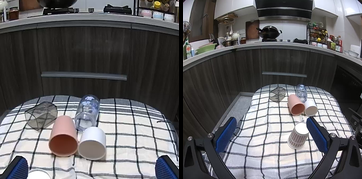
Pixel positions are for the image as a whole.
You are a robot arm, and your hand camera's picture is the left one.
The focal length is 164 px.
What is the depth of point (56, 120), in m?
0.455
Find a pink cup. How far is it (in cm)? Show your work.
Location: (63, 140)
Opposite edges: (50, 136), (77, 136)
Size in the image = 77 - 50 = 27 px
Physical size ≈ 6.7 cm
Depth = focal length × physical size / size in the image = 164 × 6.7 / 27 = 40.7 cm
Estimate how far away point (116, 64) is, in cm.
100.9
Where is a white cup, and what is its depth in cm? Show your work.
Location: (92, 143)
Opposite edges: (92, 126), (92, 160)
Size in the image = 160 - 126 = 34 px
Physical size ≈ 8.6 cm
Depth = focal length × physical size / size in the image = 164 × 8.6 / 34 = 41.5 cm
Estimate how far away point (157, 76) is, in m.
1.013
